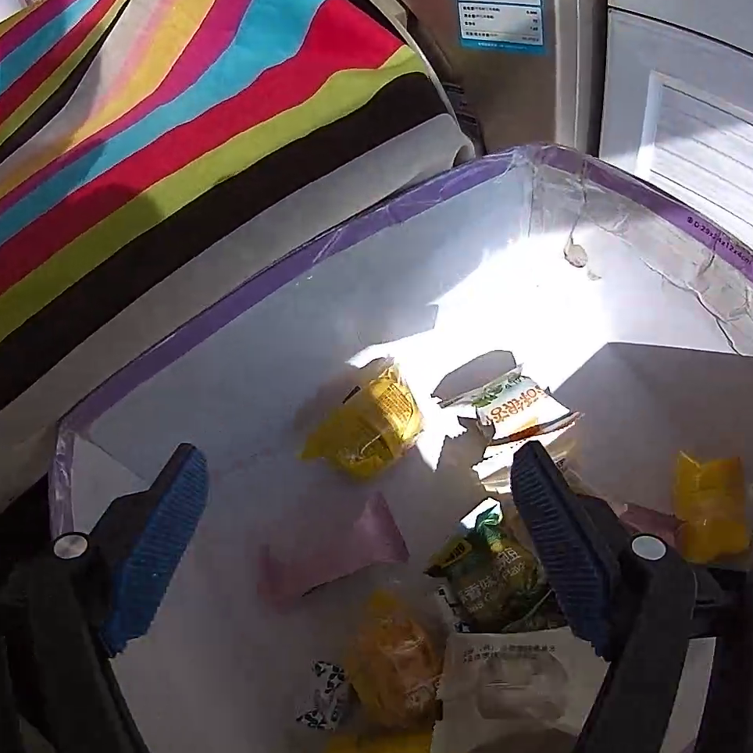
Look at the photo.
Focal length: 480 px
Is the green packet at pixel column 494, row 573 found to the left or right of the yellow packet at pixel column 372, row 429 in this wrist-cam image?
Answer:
right
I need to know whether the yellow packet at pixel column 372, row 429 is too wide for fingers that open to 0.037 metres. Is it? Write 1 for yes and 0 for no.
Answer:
1
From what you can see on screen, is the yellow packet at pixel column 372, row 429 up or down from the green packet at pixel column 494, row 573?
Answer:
up
